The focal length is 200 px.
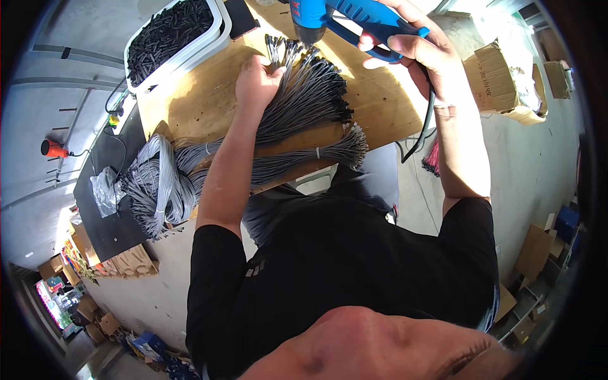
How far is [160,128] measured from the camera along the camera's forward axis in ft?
1.544

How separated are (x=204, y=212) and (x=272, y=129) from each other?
234mm

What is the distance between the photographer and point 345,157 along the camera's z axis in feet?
1.379

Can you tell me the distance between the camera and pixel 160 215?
0.462m

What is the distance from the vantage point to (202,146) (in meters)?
0.452

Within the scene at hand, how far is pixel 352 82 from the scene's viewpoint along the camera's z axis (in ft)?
1.302

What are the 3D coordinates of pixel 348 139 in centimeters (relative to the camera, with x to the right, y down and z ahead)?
(11.7, -8.5, 40.7)

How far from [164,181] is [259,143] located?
0.875ft

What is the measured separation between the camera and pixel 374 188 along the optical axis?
1.627 feet

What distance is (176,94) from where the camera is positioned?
0.445 metres

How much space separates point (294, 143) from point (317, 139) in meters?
0.054

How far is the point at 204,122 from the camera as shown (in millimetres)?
456

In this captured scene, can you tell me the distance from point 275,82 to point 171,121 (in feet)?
1.119

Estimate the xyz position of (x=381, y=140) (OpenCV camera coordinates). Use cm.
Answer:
(20.7, -9.1, 42.1)

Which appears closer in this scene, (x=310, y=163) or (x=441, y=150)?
(x=441, y=150)

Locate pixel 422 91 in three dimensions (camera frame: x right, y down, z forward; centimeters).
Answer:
(16.8, -11.4, 19.5)

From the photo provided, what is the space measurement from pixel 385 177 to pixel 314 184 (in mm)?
684

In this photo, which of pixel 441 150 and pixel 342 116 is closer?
pixel 441 150

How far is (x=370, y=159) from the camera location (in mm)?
498

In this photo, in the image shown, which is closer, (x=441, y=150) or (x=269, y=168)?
(x=441, y=150)

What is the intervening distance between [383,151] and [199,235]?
0.485 metres
